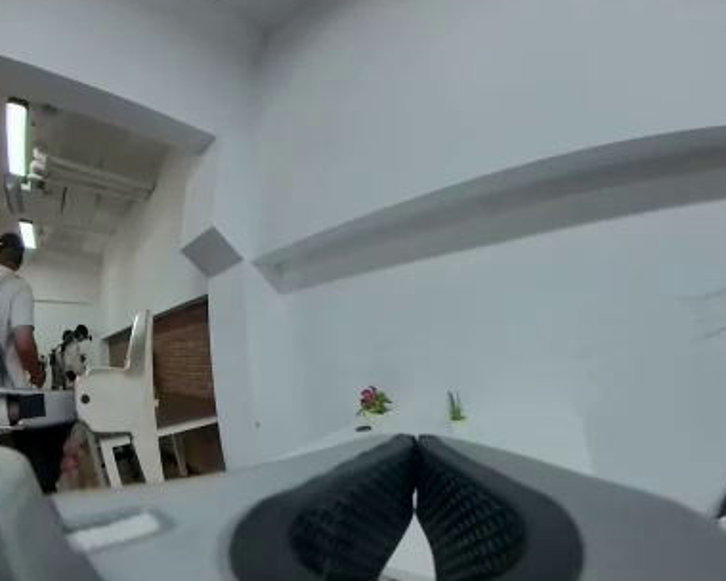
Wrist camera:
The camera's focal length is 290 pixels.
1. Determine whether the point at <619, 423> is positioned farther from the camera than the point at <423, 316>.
No.
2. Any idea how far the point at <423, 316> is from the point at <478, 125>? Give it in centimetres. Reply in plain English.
~64.7 cm
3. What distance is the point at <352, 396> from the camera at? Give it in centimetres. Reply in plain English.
Depth: 115.0 cm.
